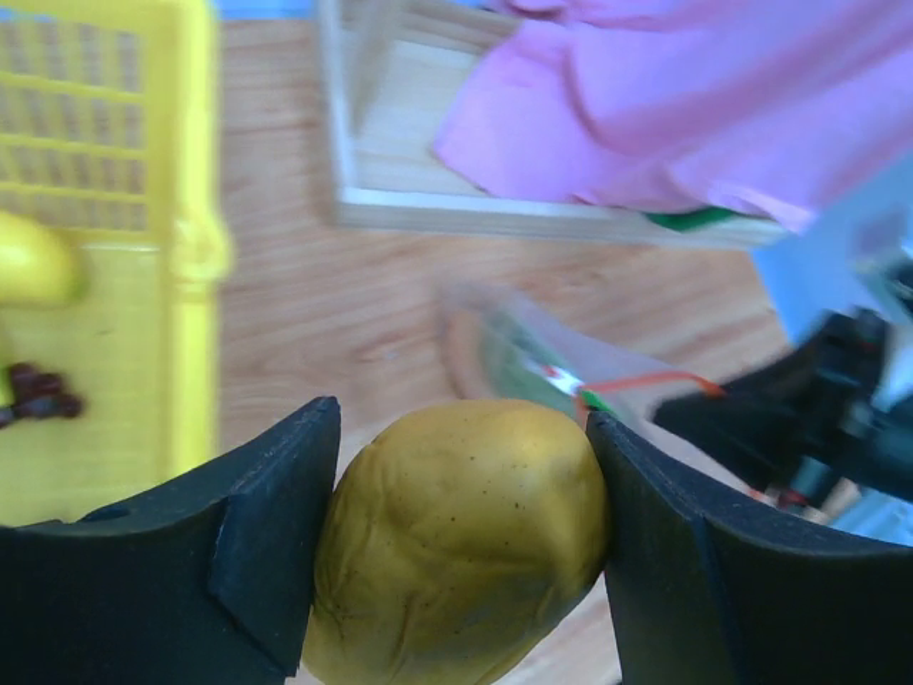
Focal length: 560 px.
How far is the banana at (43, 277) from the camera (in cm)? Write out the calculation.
Physical span ≈ 5.5 cm
Edges: (43, 226), (43, 307)
Span in pixels = 307 - 226 = 81 px
Depth = focal length * physical span / span in pixels = 560 * 5.5 / 81 = 38.0 cm
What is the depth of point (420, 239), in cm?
54.5
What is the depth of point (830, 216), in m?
0.697
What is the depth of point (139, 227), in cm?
42.2
